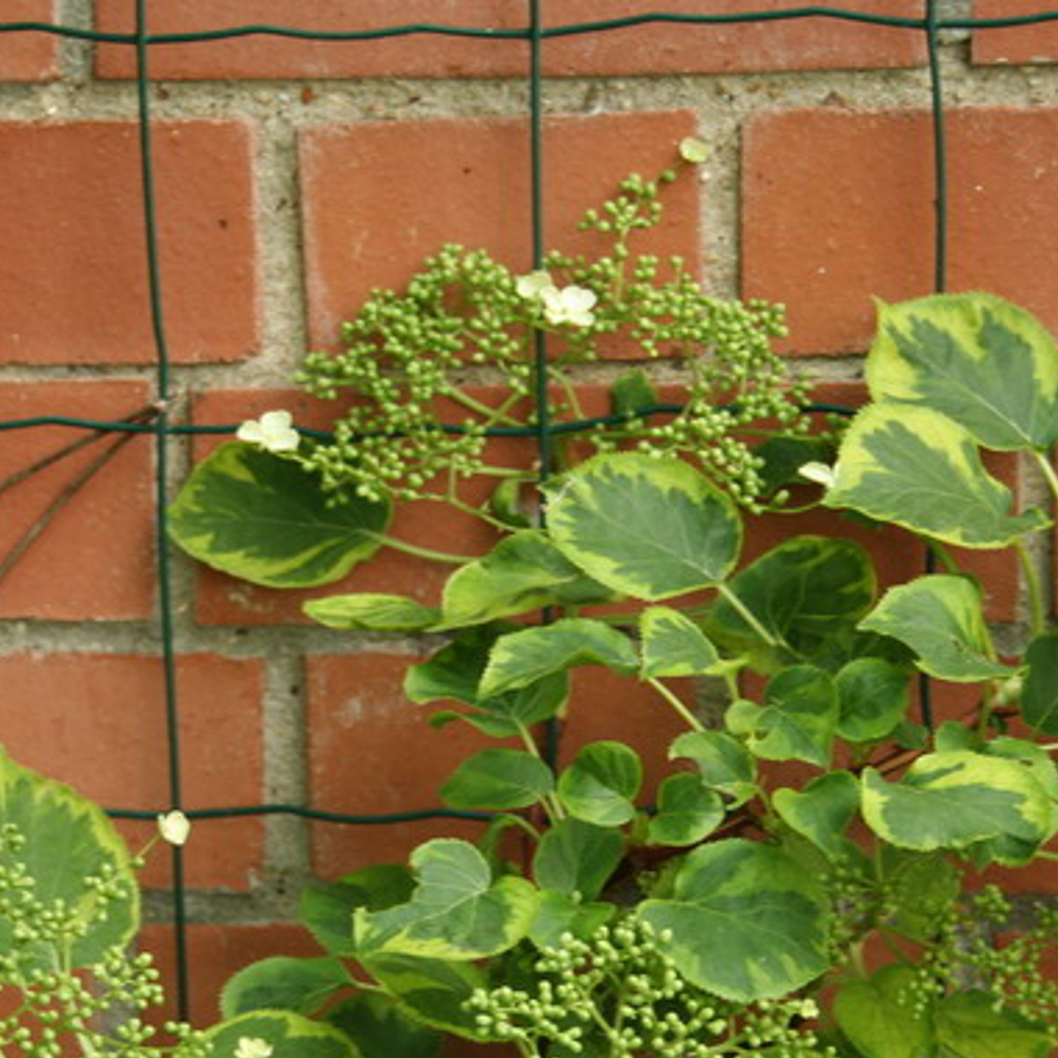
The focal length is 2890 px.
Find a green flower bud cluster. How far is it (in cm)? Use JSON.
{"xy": [491, 360], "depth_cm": 73.1}
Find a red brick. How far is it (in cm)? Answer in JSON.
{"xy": [998, 218], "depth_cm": 73.6}
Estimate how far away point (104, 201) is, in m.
0.74
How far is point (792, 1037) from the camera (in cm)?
66.2
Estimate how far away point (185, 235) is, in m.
0.74
